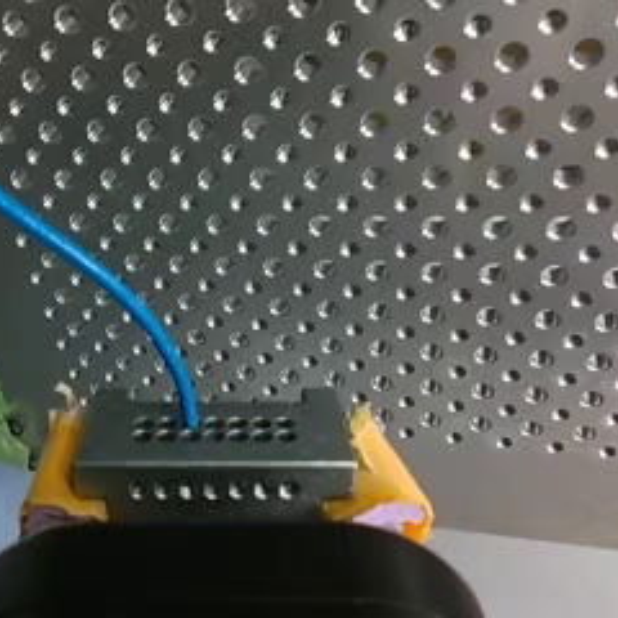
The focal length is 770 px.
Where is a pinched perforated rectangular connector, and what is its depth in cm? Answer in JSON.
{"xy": [256, 467], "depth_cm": 12.1}
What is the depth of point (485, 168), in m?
0.255
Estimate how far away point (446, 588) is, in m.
0.085
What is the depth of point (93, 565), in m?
0.085
